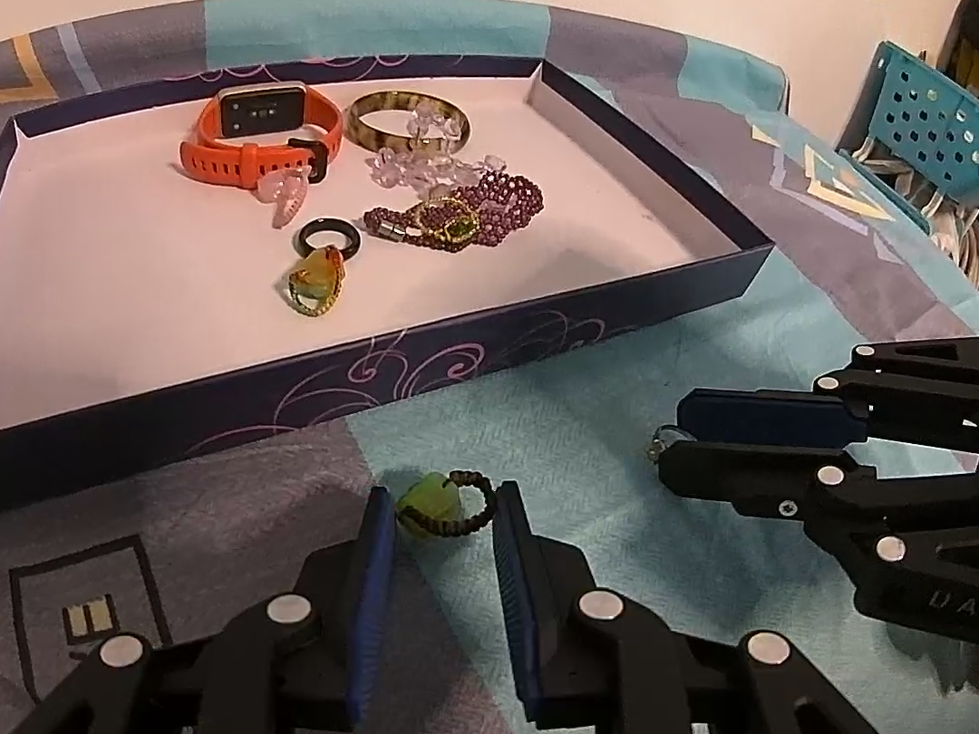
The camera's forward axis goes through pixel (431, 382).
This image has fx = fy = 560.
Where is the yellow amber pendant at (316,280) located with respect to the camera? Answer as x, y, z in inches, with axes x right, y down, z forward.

(-1.5, -1.0, 6.8)

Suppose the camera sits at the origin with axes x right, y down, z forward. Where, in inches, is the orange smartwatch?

(-3.7, -4.5, 9.0)

